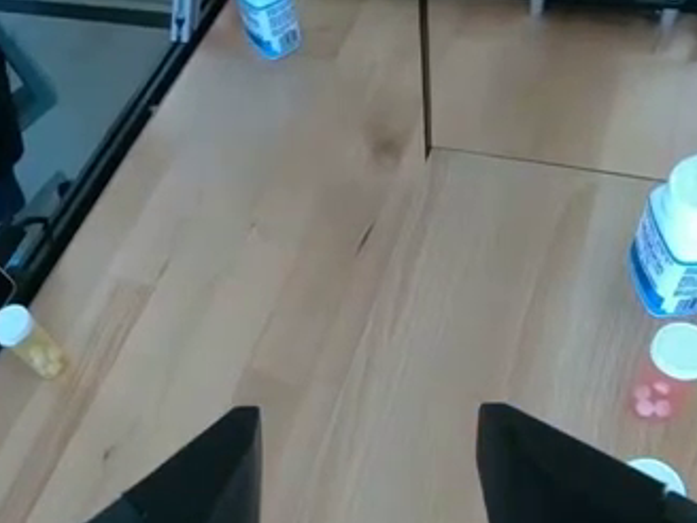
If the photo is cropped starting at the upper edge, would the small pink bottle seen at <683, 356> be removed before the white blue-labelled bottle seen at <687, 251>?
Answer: No
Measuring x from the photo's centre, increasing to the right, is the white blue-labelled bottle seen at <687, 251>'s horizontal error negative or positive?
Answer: Positive
